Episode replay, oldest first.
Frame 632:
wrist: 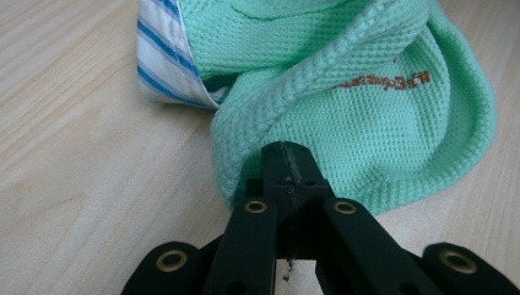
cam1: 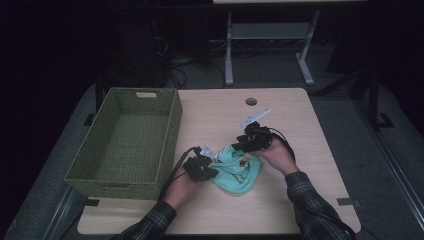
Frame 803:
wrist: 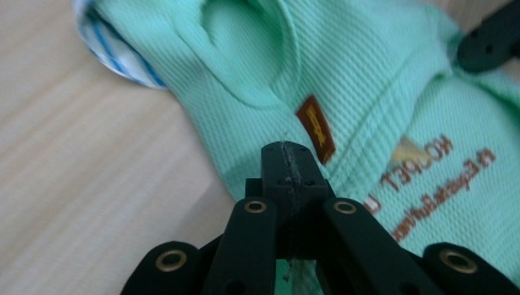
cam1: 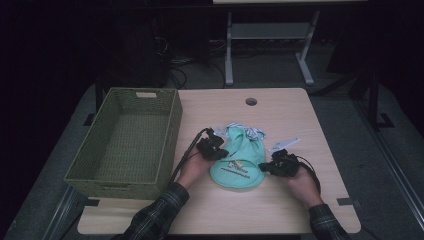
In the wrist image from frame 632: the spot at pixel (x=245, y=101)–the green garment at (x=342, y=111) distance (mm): 40
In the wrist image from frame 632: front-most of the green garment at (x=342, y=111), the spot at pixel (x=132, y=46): green garment at (x=342, y=111)
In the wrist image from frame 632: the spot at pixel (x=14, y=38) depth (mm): 119
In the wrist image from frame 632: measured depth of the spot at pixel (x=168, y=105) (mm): 117
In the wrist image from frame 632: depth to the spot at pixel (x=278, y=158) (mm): 88
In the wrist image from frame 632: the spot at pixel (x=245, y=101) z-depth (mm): 86
